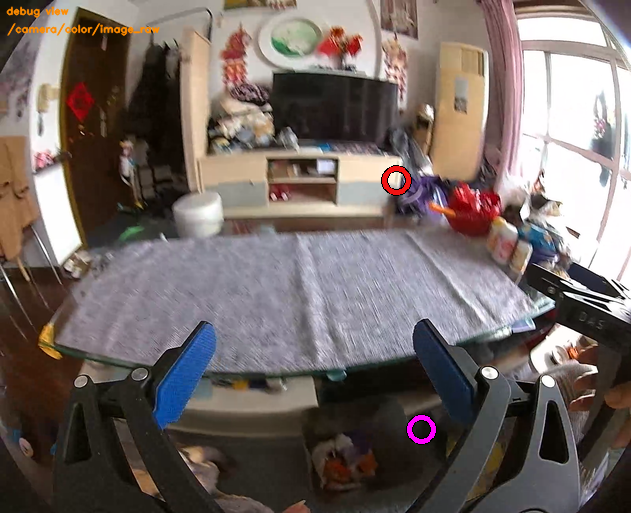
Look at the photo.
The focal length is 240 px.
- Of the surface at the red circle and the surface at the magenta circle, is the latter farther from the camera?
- No
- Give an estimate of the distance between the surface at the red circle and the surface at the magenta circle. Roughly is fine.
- 1.65 m
